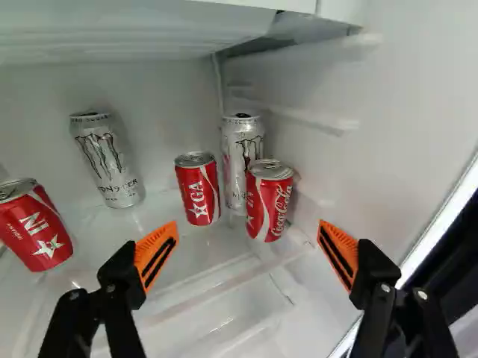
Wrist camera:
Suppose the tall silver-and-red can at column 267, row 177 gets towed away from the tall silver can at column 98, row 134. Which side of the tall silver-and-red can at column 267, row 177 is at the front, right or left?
Right.

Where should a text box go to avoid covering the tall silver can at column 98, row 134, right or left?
Right.

